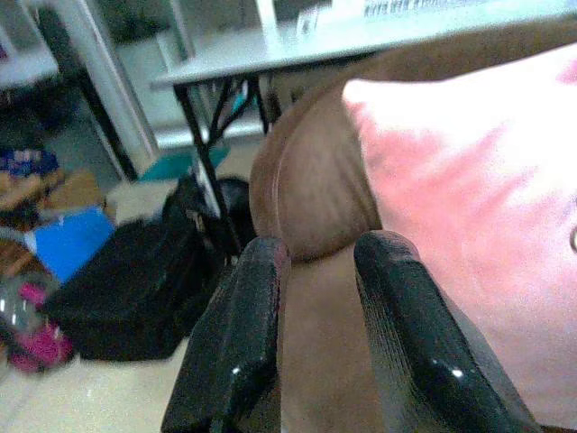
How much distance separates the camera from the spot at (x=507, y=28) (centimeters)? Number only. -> 66.0
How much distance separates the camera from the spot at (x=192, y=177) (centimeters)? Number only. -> 138.9
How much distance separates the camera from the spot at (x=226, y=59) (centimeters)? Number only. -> 100.6
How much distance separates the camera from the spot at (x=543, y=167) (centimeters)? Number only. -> 26.8
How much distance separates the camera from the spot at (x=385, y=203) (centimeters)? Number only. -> 34.5
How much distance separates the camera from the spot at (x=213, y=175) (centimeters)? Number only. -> 118.0
